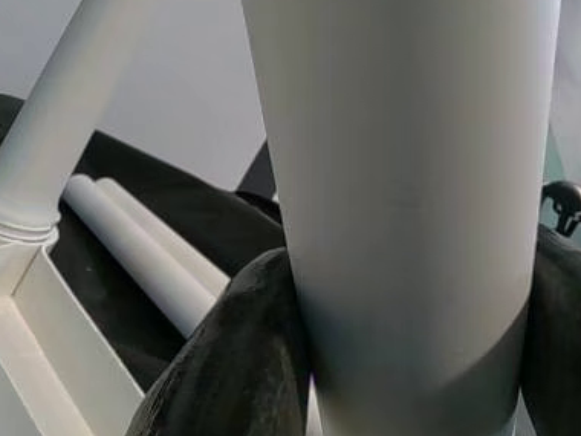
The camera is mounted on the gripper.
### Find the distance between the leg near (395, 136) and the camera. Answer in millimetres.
65 mm.

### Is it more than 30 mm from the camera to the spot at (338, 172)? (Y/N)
Y

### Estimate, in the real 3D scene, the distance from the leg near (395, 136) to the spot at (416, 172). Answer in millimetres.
Roughly 5 mm in a straight line.

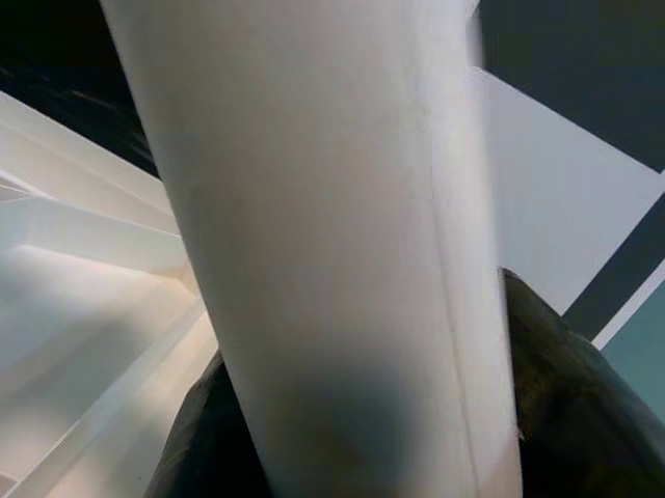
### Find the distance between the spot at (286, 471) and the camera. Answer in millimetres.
59 mm.

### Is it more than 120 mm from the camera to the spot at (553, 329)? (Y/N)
N

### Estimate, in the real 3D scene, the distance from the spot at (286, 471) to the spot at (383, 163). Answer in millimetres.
Roughly 45 mm in a straight line.

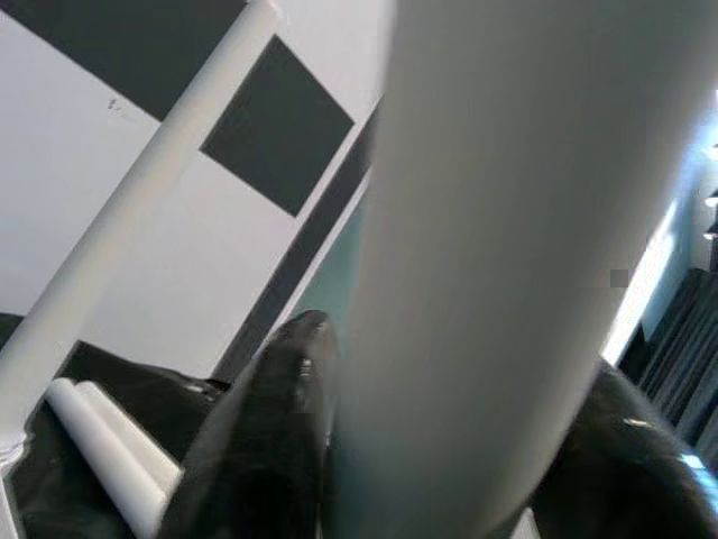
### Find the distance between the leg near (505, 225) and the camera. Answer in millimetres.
56 mm.

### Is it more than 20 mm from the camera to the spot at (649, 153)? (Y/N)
Y

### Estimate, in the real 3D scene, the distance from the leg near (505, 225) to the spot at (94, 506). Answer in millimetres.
Roughly 376 mm in a straight line.

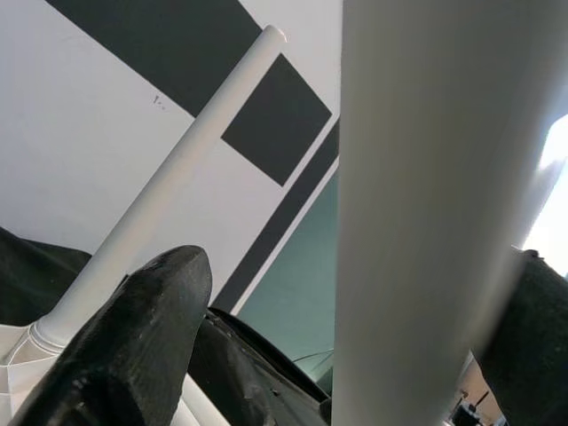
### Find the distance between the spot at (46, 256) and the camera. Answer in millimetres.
500 mm.

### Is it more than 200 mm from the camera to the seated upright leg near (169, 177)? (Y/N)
Y

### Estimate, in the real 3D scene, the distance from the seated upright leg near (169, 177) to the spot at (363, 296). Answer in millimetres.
Roughly 271 mm in a straight line.

